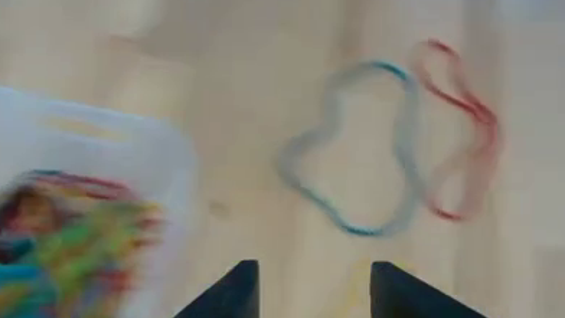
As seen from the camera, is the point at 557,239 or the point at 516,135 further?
the point at 516,135

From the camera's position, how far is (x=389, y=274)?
0.097 metres

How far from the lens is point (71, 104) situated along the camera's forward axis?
1.069 feet

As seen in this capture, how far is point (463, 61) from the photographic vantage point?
35.2 cm

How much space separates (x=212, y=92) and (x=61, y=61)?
117 mm

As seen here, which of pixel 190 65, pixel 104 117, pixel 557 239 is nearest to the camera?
pixel 557 239

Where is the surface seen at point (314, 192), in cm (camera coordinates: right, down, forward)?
(2.0, 2.2, 29.9)

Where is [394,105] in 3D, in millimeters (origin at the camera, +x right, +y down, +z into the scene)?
(76, -36, 331)

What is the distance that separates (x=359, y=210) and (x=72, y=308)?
0.175 metres

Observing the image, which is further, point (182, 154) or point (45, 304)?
point (182, 154)

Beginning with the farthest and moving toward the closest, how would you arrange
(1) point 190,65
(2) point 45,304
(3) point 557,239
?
(1) point 190,65 → (3) point 557,239 → (2) point 45,304

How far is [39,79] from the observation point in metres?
0.335

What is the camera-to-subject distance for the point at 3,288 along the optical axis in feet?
0.754

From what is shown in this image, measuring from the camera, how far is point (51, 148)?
30.9 centimetres

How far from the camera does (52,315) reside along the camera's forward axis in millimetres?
227

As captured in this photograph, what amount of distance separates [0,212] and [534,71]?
1.199 ft

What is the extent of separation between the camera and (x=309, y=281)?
0.271 metres

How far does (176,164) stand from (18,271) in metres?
0.114

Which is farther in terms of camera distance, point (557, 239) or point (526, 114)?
point (526, 114)

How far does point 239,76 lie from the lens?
1.117 ft

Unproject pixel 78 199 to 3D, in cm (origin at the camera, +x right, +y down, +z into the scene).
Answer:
(-12.5, 2.5, 27.8)

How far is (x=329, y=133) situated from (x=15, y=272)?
0.207 m

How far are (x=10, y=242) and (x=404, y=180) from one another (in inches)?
9.32
